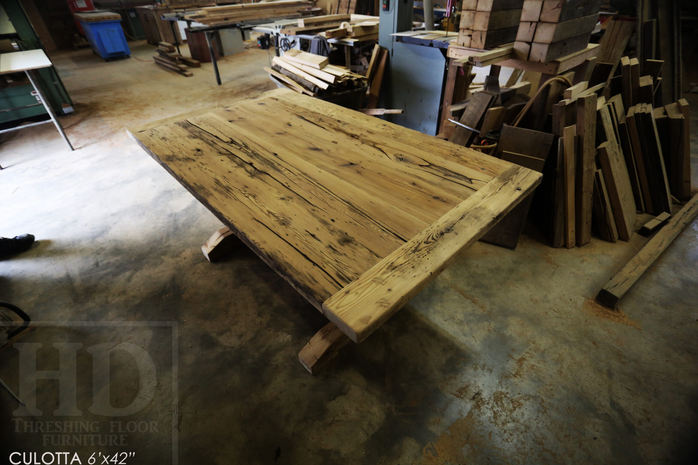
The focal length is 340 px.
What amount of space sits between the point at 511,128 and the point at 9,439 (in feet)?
10.6

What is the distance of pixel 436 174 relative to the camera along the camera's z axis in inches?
59.1

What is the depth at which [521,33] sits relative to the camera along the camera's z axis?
86.1 inches

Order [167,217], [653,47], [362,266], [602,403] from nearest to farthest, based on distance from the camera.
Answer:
[362,266]
[602,403]
[167,217]
[653,47]

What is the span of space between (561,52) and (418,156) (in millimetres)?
1461

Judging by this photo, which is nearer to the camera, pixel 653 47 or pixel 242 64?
pixel 653 47

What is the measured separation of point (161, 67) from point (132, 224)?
19.4ft

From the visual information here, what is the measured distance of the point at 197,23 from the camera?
5508 mm

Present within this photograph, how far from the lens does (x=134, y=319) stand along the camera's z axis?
204 centimetres

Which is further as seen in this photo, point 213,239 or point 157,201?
point 157,201

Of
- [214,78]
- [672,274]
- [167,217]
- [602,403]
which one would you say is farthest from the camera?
[214,78]

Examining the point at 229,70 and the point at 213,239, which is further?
the point at 229,70

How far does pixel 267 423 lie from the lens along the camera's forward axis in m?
1.56

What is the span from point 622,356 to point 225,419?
204 centimetres

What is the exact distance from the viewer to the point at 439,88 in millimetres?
3324

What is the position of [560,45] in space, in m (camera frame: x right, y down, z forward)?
(1.37, -1.21, 2.17)

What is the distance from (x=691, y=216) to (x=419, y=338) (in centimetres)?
243

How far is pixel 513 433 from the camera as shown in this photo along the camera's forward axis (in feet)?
4.91

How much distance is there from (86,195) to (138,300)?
173 cm

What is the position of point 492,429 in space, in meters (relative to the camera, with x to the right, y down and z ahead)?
(0.65, 0.89, 1.51)

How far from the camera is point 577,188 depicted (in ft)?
7.72

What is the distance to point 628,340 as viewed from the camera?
1.84m

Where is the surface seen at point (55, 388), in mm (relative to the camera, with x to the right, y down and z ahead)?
(-1489, 795, 1702)
